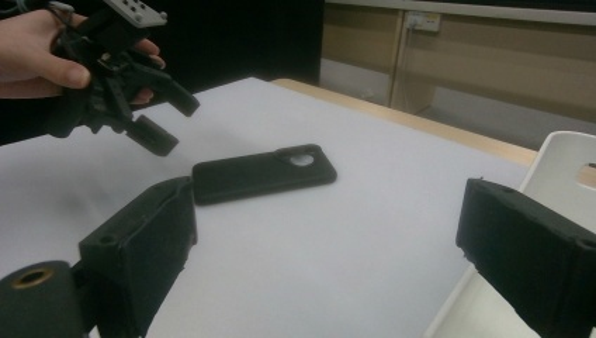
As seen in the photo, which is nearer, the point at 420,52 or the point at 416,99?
the point at 420,52

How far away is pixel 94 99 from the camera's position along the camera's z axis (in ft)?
0.810

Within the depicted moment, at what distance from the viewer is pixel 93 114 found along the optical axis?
243 mm

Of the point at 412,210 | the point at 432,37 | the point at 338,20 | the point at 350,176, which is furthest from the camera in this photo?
the point at 338,20

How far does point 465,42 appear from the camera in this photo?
4.735 ft

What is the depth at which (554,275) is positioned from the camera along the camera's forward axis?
0.211 ft

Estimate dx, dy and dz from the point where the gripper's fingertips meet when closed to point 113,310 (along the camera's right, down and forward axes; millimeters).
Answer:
(-46, 22, -52)

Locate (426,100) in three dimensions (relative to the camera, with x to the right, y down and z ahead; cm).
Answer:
(89.7, -47.9, 212.6)

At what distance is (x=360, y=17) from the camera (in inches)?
68.72

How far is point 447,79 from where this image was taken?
157.9 centimetres

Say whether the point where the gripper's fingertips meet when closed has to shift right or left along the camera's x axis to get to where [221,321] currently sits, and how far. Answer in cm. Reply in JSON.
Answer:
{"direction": "left", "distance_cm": 6.3}

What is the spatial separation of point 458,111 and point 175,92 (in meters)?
2.213

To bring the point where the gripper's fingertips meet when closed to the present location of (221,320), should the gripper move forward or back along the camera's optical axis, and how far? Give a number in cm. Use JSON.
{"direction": "forward", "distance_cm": 10.5}

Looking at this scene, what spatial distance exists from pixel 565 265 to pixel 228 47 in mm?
1551

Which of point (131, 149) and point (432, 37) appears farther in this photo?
point (432, 37)

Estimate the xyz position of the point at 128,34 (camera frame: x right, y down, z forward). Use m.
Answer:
(-0.145, -0.115, 0.259)

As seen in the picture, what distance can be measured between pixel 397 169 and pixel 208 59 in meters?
1.249

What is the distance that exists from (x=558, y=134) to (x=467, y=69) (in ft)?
4.824

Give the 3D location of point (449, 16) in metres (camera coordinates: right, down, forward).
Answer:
(0.715, -0.725, 1.437)

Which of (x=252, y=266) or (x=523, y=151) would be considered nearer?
(x=252, y=266)

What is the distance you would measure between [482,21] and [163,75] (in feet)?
4.980

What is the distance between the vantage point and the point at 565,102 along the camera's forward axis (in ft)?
4.249

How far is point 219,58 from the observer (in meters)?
1.431

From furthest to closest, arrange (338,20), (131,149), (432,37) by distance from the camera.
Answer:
1. (338,20)
2. (432,37)
3. (131,149)

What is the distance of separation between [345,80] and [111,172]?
2.440m

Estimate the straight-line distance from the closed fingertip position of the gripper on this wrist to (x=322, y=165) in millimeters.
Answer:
256

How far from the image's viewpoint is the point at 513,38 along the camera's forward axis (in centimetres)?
131.4
